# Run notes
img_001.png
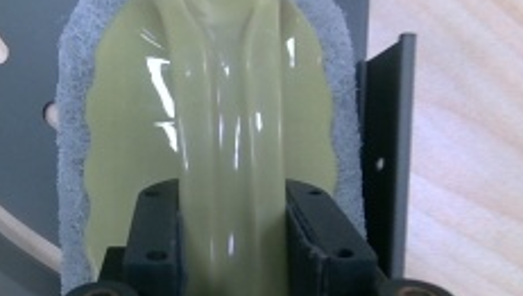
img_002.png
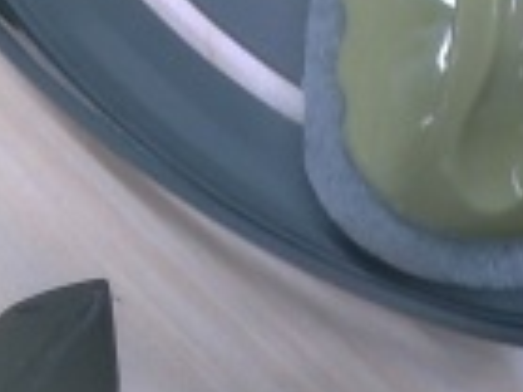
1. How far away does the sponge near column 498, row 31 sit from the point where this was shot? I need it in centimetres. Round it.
Around 15 cm.
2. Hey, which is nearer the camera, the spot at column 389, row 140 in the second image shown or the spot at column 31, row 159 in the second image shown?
The spot at column 389, row 140 in the second image shown.
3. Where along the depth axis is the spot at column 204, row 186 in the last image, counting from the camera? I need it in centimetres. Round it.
Around 20 cm.
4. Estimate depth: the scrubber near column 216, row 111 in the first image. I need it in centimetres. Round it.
Around 9 cm.
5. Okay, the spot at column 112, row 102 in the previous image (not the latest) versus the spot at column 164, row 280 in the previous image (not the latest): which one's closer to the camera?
The spot at column 164, row 280 in the previous image (not the latest).
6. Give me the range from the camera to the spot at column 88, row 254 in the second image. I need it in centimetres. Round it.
Around 21 cm.
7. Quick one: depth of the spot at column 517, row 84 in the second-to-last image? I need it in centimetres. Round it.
Around 17 cm.
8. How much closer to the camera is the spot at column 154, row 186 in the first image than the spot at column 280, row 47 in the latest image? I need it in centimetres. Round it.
10 cm.
